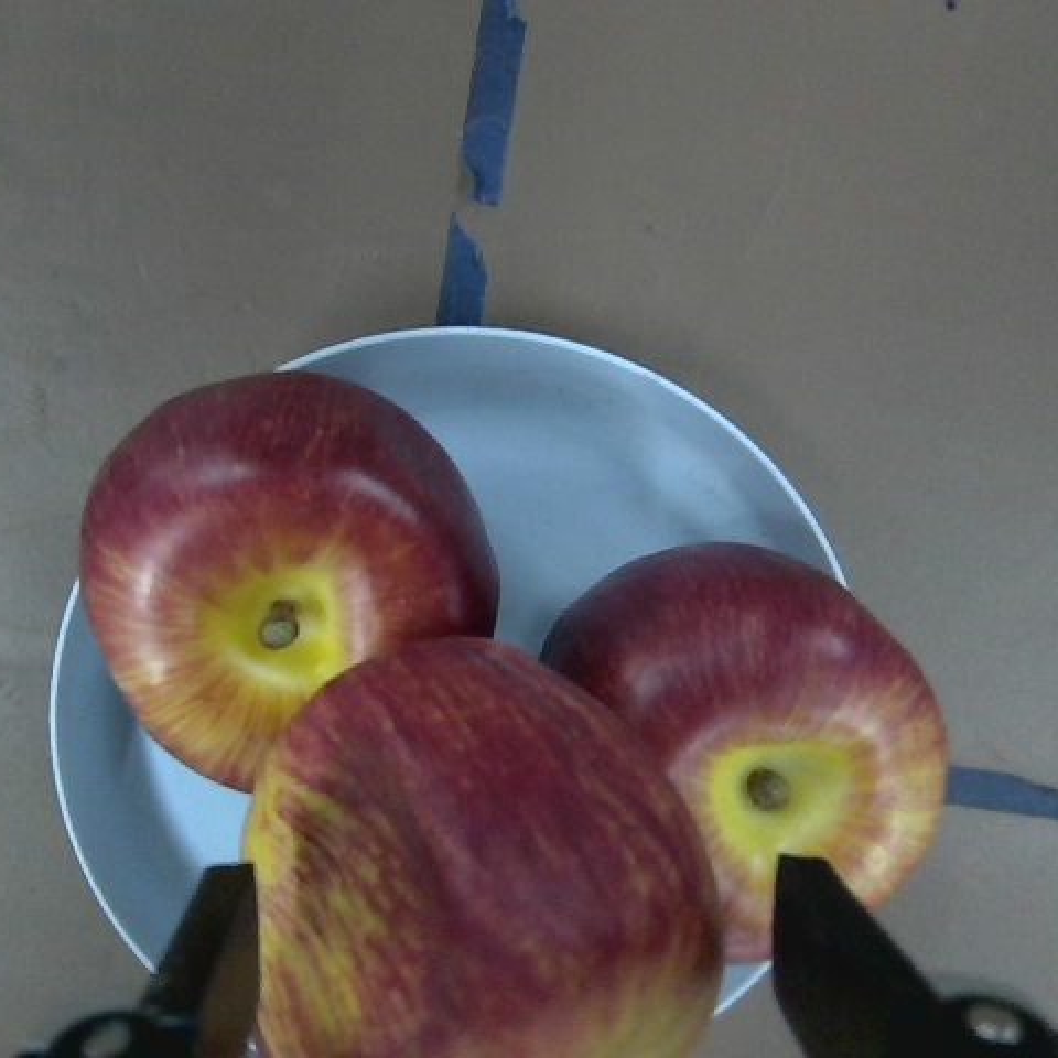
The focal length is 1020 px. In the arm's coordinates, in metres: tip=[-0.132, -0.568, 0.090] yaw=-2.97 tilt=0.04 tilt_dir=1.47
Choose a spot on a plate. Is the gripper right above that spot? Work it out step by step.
Plate: pixel (609, 466)
Where the gripper would land: (514, 905)
Offset right in the picture: about 0.026 m
Offset up in the picture: about 0.063 m
Picture right, in the arm's axes = (cos(yaw), sin(yaw)) = (cos(-2.97), sin(-2.97)) = (-0.985, -0.171)
Picture up, in the arm's axes = (-sin(yaw), cos(yaw)) = (0.171, -0.985)
Move = offset right * picture right + offset up * picture up = 0.026 * (-0.985, -0.171) + 0.063 * (0.171, -0.985) = (-0.015, -0.067) m
Goal = tip + move = (-0.132, -0.568) + (-0.015, -0.067) = (-0.147, -0.635) m
Length of the move = sqrt((-0.015)^2 + (-0.067)^2) = 0.069 m
Lined up (within 0.02 m)? 0.069 >= 0.02, so no
